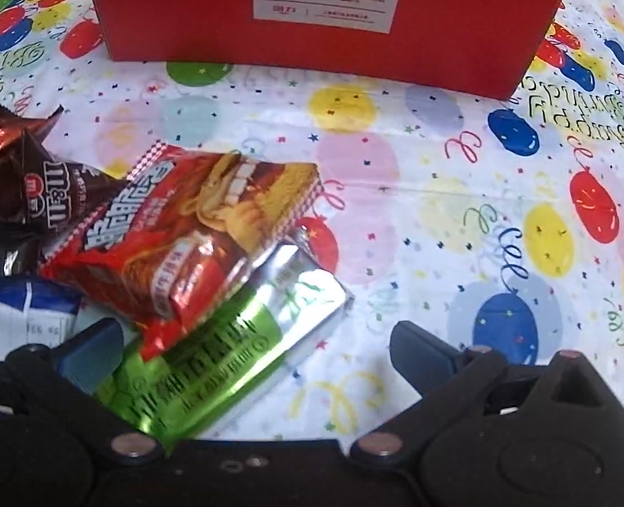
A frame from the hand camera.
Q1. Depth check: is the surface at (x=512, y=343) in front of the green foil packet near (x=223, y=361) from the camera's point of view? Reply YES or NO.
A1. NO

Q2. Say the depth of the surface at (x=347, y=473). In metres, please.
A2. Maybe 0.053 metres.

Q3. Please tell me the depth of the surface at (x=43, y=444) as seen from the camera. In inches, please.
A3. Looks like 1.9 inches.

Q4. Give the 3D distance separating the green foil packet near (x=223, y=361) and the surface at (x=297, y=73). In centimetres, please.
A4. 18.4 centimetres

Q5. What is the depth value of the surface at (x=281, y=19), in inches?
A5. It's roughly 8.4 inches from the lens.

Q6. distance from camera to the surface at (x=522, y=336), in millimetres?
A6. It's about 184 millimetres away.

